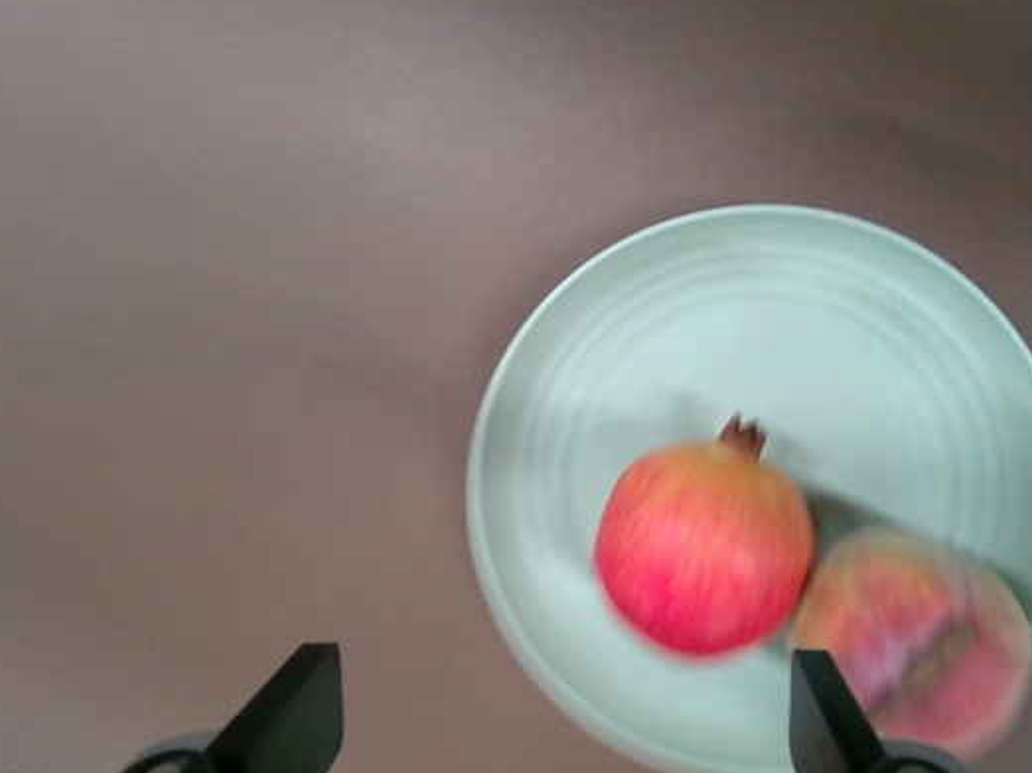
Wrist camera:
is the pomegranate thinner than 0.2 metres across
yes
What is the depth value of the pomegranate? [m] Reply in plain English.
About 0.255 metres from the camera.
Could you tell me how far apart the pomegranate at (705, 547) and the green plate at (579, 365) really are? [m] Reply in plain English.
Straight line: 0.094 metres.
